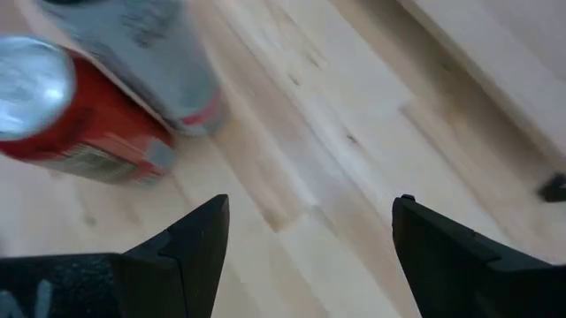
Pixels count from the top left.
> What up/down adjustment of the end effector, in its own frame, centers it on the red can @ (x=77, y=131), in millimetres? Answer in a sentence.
On the wrist cam picture, the red can @ (x=77, y=131) is away from where the fingers aim, vertically, by 20 mm up.
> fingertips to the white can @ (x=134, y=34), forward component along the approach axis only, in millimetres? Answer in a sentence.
For the fingertips to be even with the white can @ (x=134, y=34), the arm must advance 44 mm.
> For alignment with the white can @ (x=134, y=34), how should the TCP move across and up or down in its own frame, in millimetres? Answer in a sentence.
In the end effector's frame, pointing the fingers straight at the white can @ (x=134, y=34) calls for a shift of 81 mm left and 65 mm up.
